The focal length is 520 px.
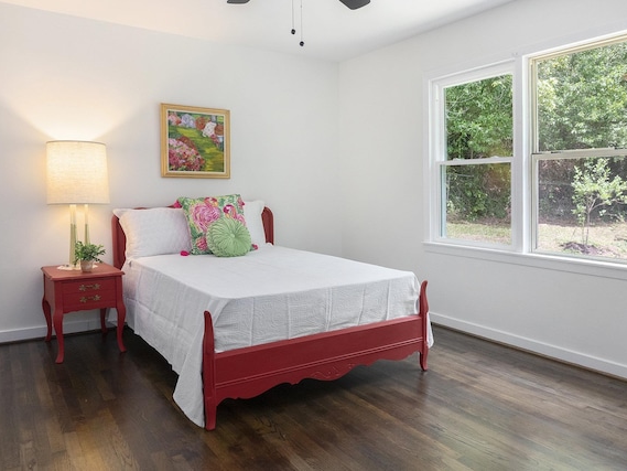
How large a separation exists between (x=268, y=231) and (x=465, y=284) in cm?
195

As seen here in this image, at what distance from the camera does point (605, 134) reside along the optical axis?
325cm

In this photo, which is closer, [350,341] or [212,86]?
[350,341]

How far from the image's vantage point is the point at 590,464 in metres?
2.17

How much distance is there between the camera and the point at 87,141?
4.14 m

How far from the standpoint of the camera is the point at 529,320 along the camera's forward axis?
372 centimetres

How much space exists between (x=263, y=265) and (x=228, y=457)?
5.25 feet

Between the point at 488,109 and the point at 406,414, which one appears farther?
the point at 488,109

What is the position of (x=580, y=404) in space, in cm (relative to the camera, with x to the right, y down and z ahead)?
(145, 92, 280)

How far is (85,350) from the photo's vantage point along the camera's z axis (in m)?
3.87

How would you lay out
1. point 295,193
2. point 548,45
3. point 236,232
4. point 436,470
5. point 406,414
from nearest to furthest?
point 436,470, point 406,414, point 548,45, point 236,232, point 295,193

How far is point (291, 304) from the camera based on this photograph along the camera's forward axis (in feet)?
9.17

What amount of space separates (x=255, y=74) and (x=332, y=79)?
36.2 inches

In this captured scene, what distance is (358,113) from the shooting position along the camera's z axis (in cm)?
534

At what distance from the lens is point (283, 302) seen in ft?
9.09

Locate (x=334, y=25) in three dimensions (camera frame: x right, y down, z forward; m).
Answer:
(0.18, -1.75, 4.33)

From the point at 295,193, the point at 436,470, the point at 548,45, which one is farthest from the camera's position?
the point at 295,193

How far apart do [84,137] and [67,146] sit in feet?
1.50

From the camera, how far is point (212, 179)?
4.90 metres

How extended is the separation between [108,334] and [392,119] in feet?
10.3

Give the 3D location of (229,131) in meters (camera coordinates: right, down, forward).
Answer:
(-0.79, -0.98, 4.93)

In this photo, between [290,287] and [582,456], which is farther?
[290,287]

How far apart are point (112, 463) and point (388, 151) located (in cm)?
361
